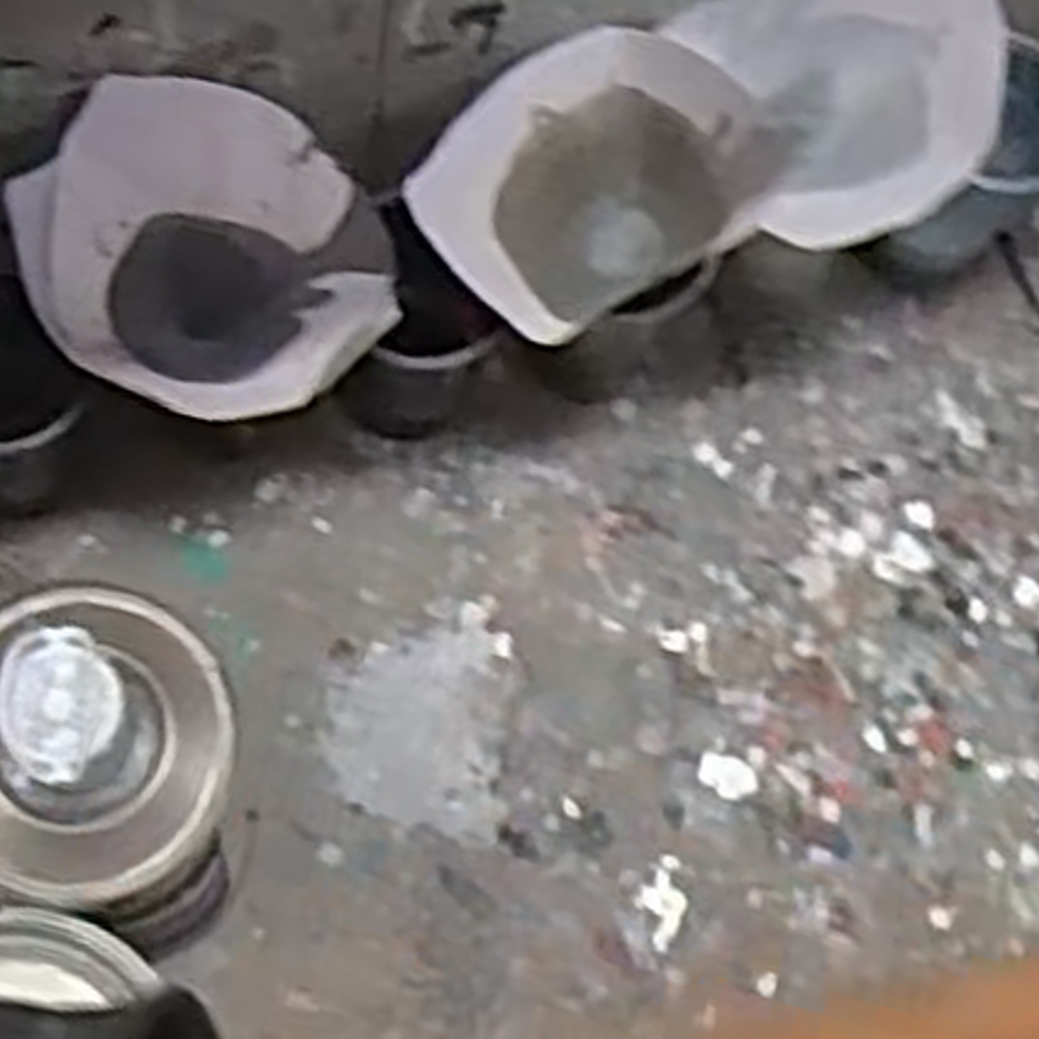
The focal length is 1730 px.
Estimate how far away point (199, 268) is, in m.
0.578
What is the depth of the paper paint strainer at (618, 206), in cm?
63.2
